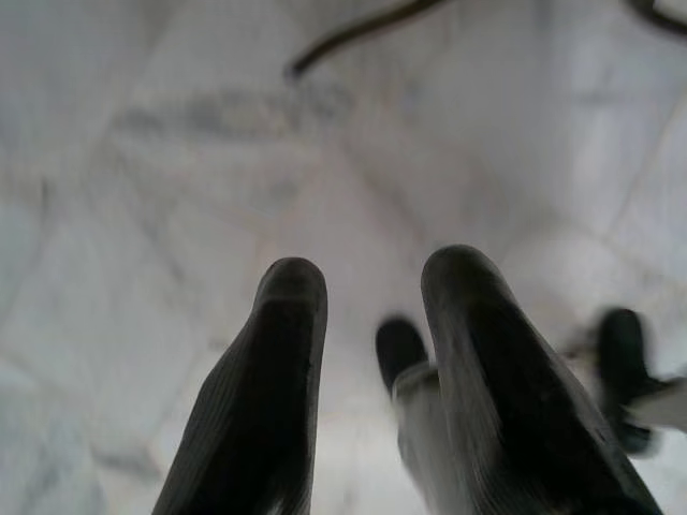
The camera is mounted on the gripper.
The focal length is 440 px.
Question: Along the viewing direction, how far away is point (530, 245)?
Answer: Approximately 24.5 inches

Question: Distance between point (125, 294) and point (369, 309) please
Answer: Approximately 15.1 inches

Question: Camera distance of point (369, 309)?
Answer: Approximately 25.0 inches

Question: How far does the camera sit from point (125, 294)?
Answer: Approximately 26.5 inches

Question: Say how far point (110, 197) is from point (640, 306).
Answer: Approximately 32.5 inches

